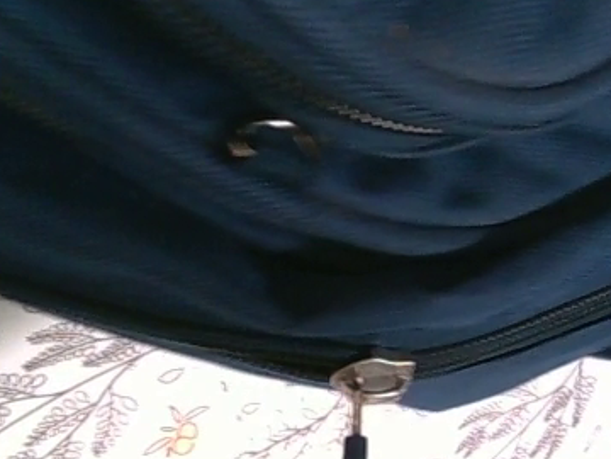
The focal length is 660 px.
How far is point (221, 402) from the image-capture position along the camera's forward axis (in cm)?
17.4

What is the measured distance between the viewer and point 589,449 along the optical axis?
0.727 ft

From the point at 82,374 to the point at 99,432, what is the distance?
0.050 ft

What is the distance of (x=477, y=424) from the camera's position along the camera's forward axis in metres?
0.20

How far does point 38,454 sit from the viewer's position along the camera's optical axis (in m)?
0.16

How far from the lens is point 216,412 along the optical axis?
6.84 inches

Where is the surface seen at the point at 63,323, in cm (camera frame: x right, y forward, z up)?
(-5.9, 16.1, -2.3)

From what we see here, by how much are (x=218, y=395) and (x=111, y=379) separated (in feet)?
0.09

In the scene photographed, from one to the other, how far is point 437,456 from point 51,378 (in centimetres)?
11.5

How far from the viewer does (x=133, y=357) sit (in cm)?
16.7

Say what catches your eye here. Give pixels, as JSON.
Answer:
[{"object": "silver slider", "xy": [375, 378]}]

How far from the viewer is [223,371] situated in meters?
0.17

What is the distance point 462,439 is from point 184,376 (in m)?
0.09

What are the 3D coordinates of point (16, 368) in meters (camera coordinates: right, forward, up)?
(-0.069, 0.157, -0.033)

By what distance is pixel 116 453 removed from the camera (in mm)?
164
